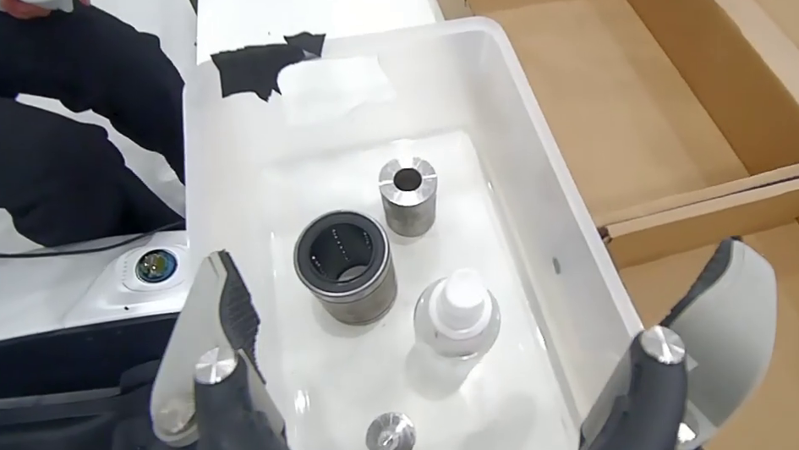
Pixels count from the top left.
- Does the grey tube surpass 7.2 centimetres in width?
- No.
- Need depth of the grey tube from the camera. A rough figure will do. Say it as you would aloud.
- Twenty-five centimetres.
